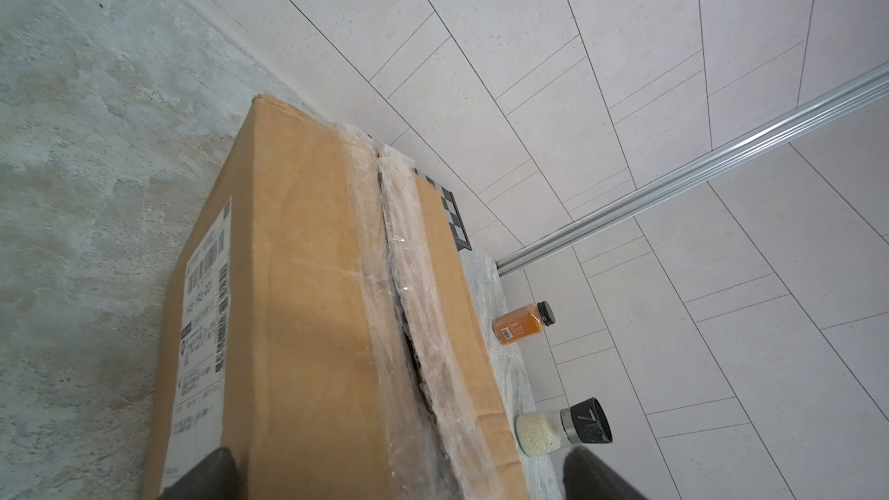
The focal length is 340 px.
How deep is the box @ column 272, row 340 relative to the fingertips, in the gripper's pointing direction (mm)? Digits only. 24
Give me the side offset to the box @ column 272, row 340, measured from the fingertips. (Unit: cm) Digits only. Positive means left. +3.8
